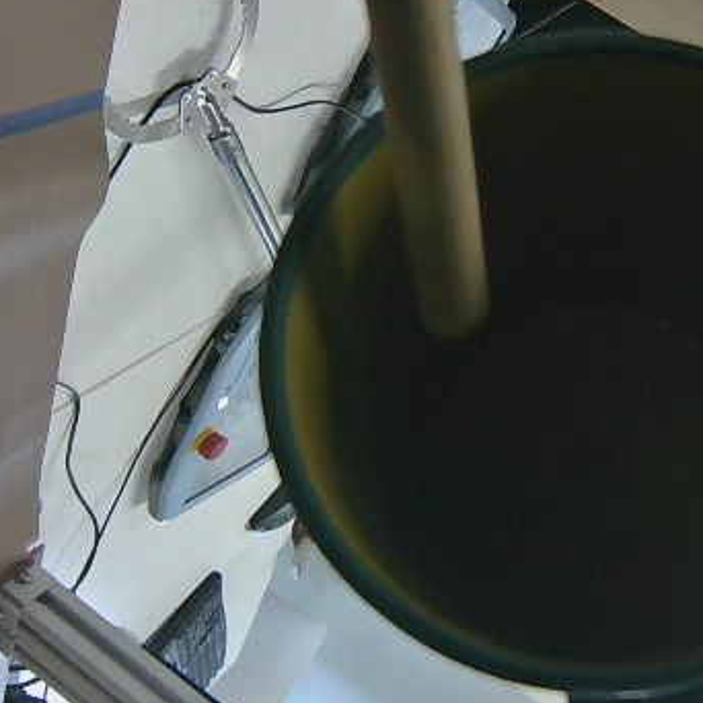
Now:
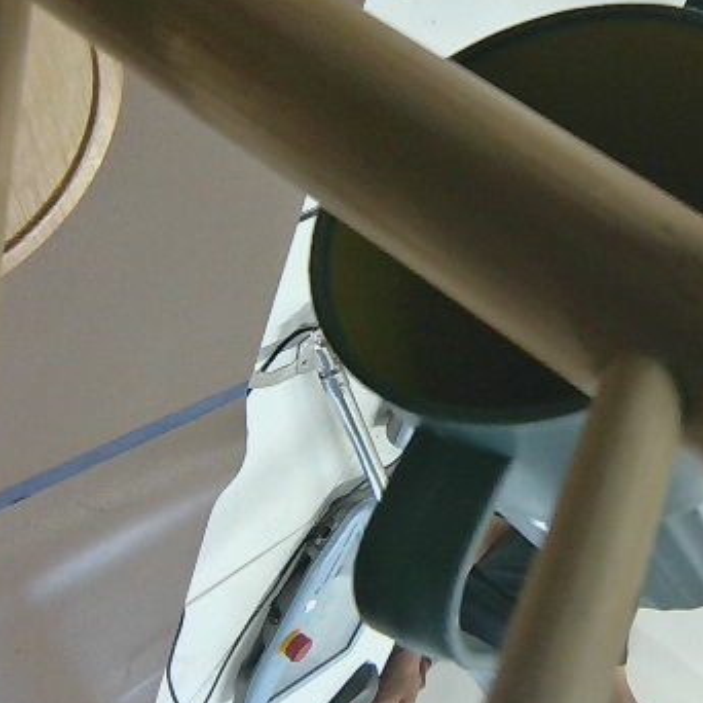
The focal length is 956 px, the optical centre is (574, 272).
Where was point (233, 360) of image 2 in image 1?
[78, 59]
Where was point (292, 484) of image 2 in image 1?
[191, 269]
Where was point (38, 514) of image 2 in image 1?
out of view
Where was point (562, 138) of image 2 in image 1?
moved
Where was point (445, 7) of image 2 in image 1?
out of view
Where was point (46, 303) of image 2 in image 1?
out of view
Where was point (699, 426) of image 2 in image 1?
on the gripper
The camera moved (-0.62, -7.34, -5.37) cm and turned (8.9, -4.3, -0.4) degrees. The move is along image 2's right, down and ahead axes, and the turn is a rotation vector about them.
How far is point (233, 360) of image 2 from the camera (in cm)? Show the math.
In image 1: (78, 59)
Lens distortion: small
Without the rotation = (78, 59) rotated by (-8.9, 4.3, 0.4) degrees = (176, 213)
Shift in y = 213 − 360 = -147 px
Pixels from centre = 213 − 272 = -59 px
Depth = (focal length × move down − pixels from centre × move ahead) ÷ shift = (956 × (-7.34) − (-59) × (-5.37)) ÷ (-147) = (-7017.04 − 316.83) ÷ (-147) = -7333.87 ÷ (-147) = 49.9 cm
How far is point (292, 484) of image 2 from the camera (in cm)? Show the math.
In image 1: (191, 269)
Lens distortion: small
Without the rotation = (191, 269) rotated by (-8.9, 4.3, 0.4) degrees = (268, 414)
Shift in y = 414 − 484 = -70 px
Pixels from centre = 414 − 272 = 142 px
Depth = (focal length × move down − pixels from centre × move ahead) ÷ shift = (956 × (-7.34) − 142 × (-5.37)) ÷ (-70) = (-7017.04 − (-762.54)) ÷ (-70) = -6254.5 ÷ (-70) = 89.3 cm
